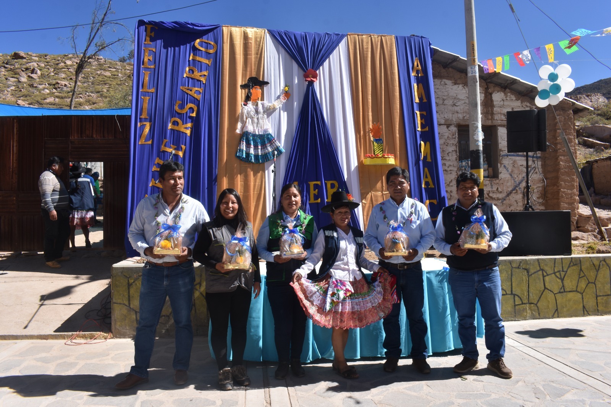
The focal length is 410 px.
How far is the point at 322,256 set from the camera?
3.66 meters

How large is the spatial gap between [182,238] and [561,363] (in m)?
3.72

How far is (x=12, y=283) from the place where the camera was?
605 cm

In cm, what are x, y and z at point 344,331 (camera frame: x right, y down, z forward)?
(35, 115, 369)

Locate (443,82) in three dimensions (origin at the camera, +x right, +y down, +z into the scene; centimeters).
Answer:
(296, -259, 884)

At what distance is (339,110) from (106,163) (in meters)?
4.49

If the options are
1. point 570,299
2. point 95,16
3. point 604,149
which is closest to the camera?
point 570,299

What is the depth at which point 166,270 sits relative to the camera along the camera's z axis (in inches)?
135

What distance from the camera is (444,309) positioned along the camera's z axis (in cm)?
422

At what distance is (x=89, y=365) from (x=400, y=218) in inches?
127

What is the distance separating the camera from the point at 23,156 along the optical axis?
7777mm

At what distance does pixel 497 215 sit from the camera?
3.72m

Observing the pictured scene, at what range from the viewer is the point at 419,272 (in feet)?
12.1

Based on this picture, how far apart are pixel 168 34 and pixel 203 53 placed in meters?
0.65

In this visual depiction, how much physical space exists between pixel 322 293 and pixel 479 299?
1.42 m

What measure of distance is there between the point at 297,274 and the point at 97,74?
37.9 m

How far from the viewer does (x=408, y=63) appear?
7.80 metres

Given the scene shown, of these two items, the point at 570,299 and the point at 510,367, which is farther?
the point at 570,299

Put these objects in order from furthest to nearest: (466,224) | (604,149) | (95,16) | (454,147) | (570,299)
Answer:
(604,149)
(95,16)
(454,147)
(570,299)
(466,224)

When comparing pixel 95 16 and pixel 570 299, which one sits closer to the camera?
pixel 570 299

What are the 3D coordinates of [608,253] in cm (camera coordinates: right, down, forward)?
(474, 78, 645)

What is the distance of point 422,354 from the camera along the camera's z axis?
12.3 ft

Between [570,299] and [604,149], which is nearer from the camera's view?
[570,299]
